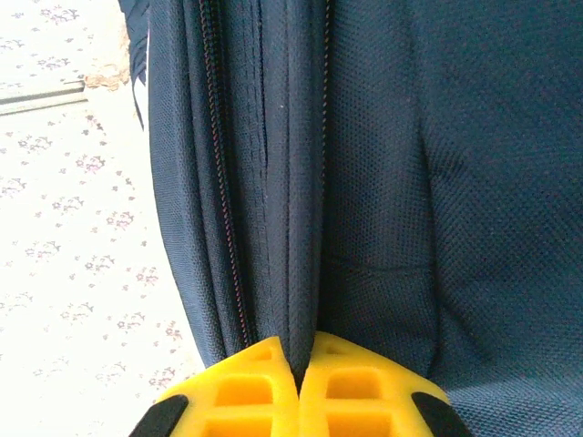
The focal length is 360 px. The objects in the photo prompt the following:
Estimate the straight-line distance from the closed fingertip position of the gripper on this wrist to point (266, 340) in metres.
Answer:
0.012

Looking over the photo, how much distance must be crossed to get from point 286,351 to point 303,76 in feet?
0.189

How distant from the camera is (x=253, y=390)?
7.2 centimetres

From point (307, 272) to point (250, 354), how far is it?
0.024 metres

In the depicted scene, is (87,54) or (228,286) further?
(87,54)

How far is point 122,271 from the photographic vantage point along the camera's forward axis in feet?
2.101

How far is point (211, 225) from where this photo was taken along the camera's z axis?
0.310 feet

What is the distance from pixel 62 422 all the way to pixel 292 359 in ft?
2.148

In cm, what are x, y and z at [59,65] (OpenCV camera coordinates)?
(-37.4, -24.5, 56.3)

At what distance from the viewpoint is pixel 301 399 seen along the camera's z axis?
2.43 inches

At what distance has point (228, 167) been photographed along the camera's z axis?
0.307ft

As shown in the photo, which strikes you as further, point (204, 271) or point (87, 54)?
point (87, 54)

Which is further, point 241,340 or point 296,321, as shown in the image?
point 241,340

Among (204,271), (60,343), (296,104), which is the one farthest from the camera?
(60,343)

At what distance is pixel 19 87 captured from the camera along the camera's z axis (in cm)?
57.4

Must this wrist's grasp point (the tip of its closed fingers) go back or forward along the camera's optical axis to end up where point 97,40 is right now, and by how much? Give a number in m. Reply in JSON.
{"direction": "forward", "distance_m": 0.408}

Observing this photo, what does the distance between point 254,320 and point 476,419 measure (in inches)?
2.39

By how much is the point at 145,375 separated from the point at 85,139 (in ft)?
1.450

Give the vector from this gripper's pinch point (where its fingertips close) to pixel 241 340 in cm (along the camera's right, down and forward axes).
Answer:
(-1.6, 0.0, 1.0)

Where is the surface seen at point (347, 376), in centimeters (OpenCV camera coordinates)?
(1.1, 3.2, 7.1)

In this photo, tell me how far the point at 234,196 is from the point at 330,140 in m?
0.032

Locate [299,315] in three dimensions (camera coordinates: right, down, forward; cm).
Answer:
(0.1, 2.1, 7.5)

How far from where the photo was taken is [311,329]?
0.077m

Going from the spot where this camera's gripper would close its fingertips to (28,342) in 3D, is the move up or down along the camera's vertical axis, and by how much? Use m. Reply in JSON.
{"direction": "down", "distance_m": 0.156}

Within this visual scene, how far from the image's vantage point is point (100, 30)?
489mm

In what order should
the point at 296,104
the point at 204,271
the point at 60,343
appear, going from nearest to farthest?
the point at 296,104 → the point at 204,271 → the point at 60,343

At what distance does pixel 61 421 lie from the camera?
543 millimetres
